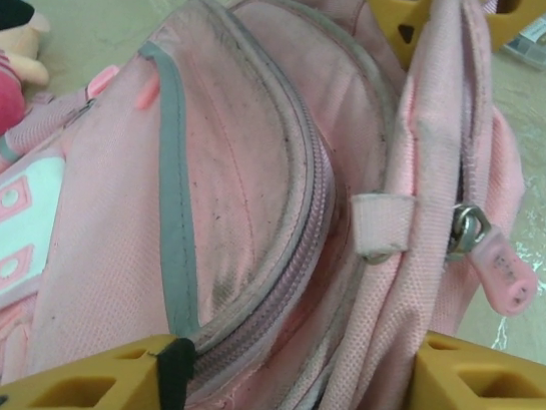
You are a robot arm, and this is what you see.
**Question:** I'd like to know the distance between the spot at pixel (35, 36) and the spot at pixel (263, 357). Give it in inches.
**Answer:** about 19.3 inches

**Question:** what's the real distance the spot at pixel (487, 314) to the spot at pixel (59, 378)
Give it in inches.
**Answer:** about 9.5 inches

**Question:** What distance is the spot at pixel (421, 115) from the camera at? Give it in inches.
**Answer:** about 3.4 inches

